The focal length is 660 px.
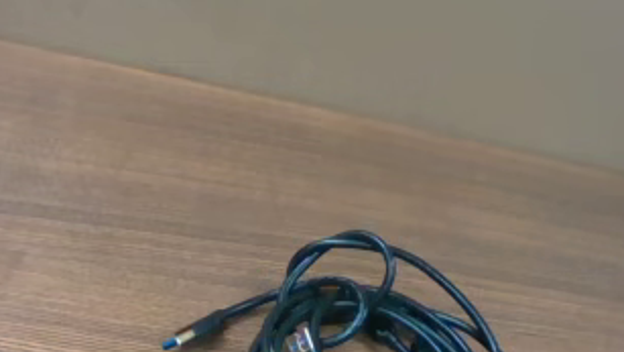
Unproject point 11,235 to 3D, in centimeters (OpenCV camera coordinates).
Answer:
(-16.5, 3.2, 36.3)

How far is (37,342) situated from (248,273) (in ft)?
0.406

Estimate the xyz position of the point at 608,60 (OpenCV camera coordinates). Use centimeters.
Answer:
(28.5, -11.1, 62.7)

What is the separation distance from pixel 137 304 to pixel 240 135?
21.9cm

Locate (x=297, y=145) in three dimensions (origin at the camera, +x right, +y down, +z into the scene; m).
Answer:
(-0.011, -0.025, 0.545)

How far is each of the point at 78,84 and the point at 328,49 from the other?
220mm

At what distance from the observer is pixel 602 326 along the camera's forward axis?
436mm

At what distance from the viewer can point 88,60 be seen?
583mm

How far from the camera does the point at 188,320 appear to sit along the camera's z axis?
344 mm

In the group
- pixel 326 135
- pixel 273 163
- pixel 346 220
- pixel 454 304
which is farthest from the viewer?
pixel 326 135

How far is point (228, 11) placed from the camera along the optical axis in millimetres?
585

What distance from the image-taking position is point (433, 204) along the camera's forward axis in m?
0.522

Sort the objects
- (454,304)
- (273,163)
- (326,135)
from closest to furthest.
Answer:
(454,304)
(273,163)
(326,135)

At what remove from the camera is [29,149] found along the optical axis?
43.9cm

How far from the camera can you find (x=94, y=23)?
0.584m

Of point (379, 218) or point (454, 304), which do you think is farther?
point (379, 218)

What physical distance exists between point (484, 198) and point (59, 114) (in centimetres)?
34.3

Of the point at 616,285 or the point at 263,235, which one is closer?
the point at 263,235

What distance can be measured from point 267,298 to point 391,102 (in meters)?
0.319

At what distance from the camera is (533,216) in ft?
1.791

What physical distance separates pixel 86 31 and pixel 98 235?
0.271m

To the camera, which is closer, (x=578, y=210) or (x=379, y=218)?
(x=379, y=218)

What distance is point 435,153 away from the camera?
1.979 feet
